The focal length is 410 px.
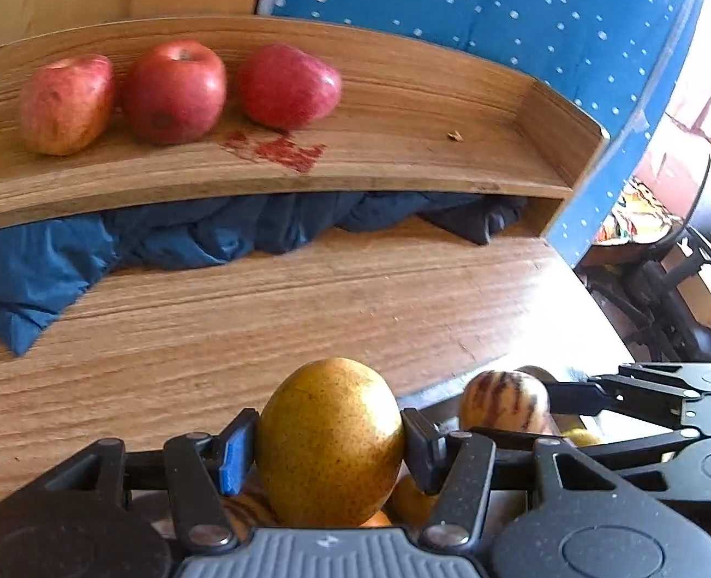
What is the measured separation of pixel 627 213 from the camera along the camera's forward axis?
4.908 feet

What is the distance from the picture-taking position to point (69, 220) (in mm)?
183

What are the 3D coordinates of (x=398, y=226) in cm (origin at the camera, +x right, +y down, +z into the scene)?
(3.7, -5.3, 33.9)

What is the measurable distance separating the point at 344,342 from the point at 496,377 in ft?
0.316

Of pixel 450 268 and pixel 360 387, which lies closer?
pixel 360 387

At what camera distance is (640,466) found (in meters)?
0.106

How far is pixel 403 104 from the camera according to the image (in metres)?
0.337

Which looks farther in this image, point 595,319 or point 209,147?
point 595,319

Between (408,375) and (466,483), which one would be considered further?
(408,375)

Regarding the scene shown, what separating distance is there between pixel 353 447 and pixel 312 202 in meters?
0.188

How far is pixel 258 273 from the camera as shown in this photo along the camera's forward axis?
10.38 inches

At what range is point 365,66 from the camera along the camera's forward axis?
0.295 m

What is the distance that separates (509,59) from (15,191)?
0.441 meters

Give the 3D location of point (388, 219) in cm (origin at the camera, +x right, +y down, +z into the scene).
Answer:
(2.7, -5.6, 32.2)

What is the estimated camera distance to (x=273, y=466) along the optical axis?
0.388 feet

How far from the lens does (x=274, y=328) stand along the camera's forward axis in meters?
0.239

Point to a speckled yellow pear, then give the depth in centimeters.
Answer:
(329, 441), 11.5 centimeters

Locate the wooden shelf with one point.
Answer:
(435, 121)

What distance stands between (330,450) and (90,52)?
0.920ft
